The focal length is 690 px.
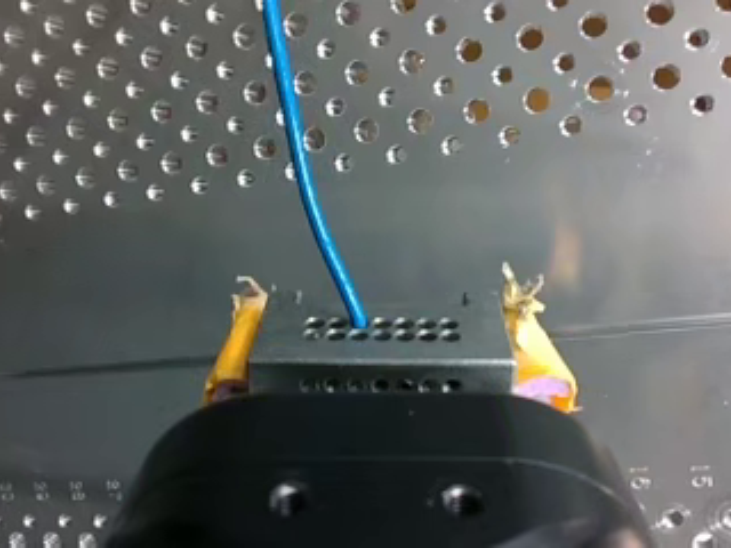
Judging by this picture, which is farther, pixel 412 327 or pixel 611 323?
pixel 611 323

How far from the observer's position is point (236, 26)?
0.269 metres

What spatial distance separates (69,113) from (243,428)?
250mm

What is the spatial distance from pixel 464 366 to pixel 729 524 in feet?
0.672

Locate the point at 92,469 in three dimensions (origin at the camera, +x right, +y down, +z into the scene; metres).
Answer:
(-0.122, 0.087, 0.310)

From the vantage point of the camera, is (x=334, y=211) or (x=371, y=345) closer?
(x=371, y=345)

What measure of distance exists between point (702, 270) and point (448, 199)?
9.4 centimetres

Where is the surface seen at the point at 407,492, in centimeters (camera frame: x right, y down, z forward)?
(0.5, 2.4, 7.4)

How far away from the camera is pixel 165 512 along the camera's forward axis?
0.239 feet

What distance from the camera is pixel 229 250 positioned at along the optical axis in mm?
279

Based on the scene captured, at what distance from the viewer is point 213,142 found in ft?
0.901

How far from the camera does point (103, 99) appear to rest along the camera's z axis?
28.6 centimetres

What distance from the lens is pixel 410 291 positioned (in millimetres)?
274

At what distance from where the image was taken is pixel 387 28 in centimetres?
25.2

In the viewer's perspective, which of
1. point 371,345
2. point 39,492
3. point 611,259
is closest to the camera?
point 371,345

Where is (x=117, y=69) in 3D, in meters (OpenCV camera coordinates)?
(-0.100, -0.083, 0.286)

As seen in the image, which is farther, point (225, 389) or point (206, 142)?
point (206, 142)

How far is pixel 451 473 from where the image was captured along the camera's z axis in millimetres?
76

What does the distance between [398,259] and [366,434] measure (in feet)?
0.636

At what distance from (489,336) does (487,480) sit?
0.040 m

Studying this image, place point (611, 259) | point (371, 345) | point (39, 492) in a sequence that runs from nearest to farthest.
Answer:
point (371, 345) → point (611, 259) → point (39, 492)

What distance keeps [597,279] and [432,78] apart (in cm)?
9.6

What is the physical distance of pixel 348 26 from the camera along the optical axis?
0.253 m
